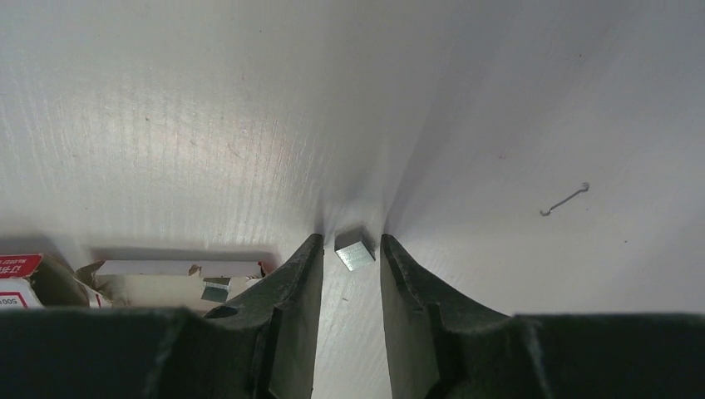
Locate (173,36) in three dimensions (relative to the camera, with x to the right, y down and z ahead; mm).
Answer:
(-53, -47, 103)

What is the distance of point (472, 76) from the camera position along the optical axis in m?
0.112

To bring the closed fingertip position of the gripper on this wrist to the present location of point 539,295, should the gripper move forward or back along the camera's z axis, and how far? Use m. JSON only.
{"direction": "forward", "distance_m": 0.026}

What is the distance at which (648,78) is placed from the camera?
0.377 ft

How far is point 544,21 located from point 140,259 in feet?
0.571

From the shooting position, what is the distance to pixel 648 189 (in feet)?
0.461

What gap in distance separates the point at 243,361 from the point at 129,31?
0.102 metres

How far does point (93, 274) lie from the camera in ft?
0.473

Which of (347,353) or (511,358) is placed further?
(347,353)

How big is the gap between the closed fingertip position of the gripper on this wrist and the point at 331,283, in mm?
28

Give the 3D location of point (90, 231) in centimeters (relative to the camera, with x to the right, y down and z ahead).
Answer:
(-10.7, 1.3, 14.3)

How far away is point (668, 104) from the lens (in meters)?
0.120

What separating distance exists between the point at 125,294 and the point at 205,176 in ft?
0.246

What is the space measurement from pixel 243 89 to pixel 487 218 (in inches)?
4.11

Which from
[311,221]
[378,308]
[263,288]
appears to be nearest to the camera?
[263,288]

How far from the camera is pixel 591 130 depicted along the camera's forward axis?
12.5 cm

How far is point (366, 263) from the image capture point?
0.509 ft

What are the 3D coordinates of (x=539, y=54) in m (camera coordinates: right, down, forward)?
(0.057, -0.045, 0.109)

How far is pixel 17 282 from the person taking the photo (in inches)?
5.27

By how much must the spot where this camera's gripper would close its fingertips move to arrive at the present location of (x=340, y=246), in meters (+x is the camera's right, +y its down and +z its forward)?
(-0.005, 0.002, 0.001)

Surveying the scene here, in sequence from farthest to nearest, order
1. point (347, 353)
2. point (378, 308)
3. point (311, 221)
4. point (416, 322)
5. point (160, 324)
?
point (347, 353) > point (378, 308) > point (311, 221) > point (416, 322) > point (160, 324)

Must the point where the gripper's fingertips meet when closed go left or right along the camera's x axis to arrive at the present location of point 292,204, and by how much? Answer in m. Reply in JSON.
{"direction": "left", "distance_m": 0.023}

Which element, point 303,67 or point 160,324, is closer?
point 160,324

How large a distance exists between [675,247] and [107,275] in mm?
247

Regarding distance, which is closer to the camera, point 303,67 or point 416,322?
point 416,322

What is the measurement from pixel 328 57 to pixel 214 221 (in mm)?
78

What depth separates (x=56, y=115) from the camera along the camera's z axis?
0.378 ft
